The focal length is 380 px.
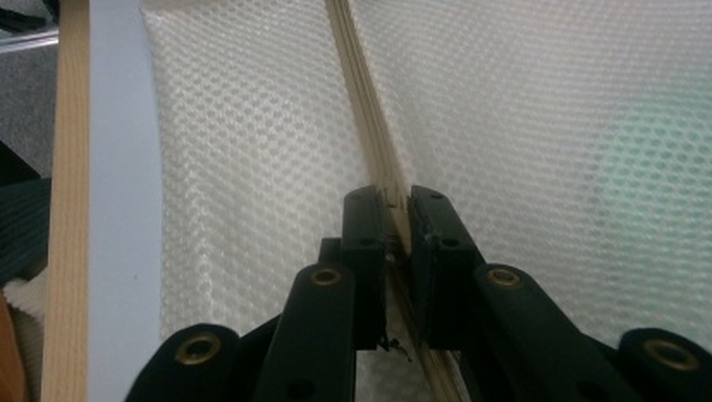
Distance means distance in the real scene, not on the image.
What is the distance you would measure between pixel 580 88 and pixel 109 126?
0.585 ft

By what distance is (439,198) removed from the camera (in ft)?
0.313

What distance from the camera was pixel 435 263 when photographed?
0.235 feet

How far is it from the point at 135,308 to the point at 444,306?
9.4 centimetres

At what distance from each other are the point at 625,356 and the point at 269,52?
0.471 feet

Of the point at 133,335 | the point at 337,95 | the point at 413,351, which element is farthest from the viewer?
the point at 337,95

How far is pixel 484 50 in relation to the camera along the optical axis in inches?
5.87

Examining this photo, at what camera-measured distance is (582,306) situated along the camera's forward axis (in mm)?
93

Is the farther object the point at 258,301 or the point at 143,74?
the point at 143,74

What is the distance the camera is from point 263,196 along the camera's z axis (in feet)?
0.400

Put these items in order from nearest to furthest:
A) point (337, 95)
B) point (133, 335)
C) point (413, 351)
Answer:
point (413, 351), point (133, 335), point (337, 95)

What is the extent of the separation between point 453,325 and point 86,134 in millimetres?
165

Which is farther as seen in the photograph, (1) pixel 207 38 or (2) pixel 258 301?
(1) pixel 207 38

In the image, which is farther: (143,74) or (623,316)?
(143,74)

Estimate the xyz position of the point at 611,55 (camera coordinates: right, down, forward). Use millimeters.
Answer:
(99, -57, 145)

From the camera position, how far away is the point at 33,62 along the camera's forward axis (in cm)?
95.9

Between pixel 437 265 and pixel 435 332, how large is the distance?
15 mm

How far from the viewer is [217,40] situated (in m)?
0.150

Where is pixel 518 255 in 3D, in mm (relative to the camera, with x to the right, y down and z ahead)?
(44, 15, 102)

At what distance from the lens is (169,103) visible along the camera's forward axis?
13.8 centimetres

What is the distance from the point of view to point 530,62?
0.481ft

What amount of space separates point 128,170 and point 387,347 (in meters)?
0.110

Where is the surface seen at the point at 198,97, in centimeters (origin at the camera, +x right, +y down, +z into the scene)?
(-5.8, -3.9, 13.8)
